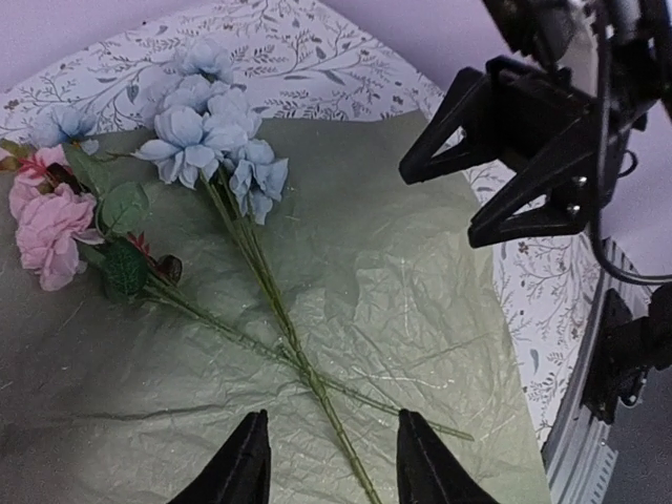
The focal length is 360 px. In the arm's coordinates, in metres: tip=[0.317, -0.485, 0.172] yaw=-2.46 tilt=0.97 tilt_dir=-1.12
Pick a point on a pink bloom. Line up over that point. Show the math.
Pink bloom: pixel (55, 219)
Going straight down, the gripper lands at: (262, 422)
Error right in the picture ≈ -0.157 m
Error up in the picture ≈ 0.103 m
Picture right, in the arm's axes = (cos(yaw), sin(yaw)) = (cos(-2.46), sin(-2.46)) = (-0.777, -0.630)
Picture up, in the arm's axes = (-sin(yaw), cos(yaw)) = (0.630, -0.777)
Move = error right · picture right + error up · picture up = -0.157 · (-0.777, -0.630) + 0.103 · (0.630, -0.777) = (0.187, 0.019) m
Goal = tip + move = (0.317, -0.485) + (0.187, 0.019) = (0.504, -0.466) m
Distance to move = √(0.187² + 0.019²) = 0.188 m
Lined up before the move (within 0.02 m)? 0.188 ≥ 0.02, so no
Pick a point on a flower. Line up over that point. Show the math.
Flower: pixel (204, 57)
Going straight down, the gripper lands at: (262, 422)
Error right in the picture ≈ -0.096 m
Error up in the picture ≈ 0.293 m
Picture right, in the arm's axes = (cos(yaw), sin(yaw)) = (cos(-2.46), sin(-2.46)) = (-0.777, -0.630)
Picture up, in the arm's axes = (-sin(yaw), cos(yaw)) = (0.630, -0.777)
Move = error right · picture right + error up · picture up = -0.096 · (-0.777, -0.630) + 0.293 · (0.630, -0.777) = (0.259, -0.167) m
Goal = tip + move = (0.317, -0.485) + (0.259, -0.167) = (0.576, -0.652) m
Distance to move = √(0.259² + (-0.167)²) = 0.308 m
Lined up before the move (within 0.02 m)? 0.308 ≥ 0.02, so no
